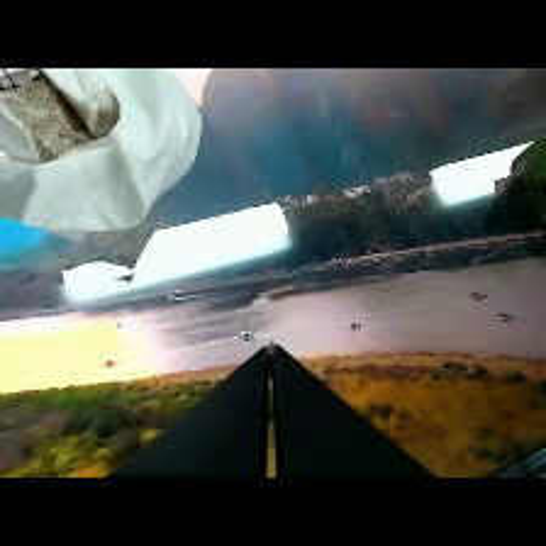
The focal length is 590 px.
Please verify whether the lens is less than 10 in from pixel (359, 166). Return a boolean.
False
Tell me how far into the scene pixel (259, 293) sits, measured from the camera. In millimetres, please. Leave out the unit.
634
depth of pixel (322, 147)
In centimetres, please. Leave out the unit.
70.9
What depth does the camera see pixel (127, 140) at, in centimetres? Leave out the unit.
50.7
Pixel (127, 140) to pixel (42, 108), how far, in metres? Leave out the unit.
0.091
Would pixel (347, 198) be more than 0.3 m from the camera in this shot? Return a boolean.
True
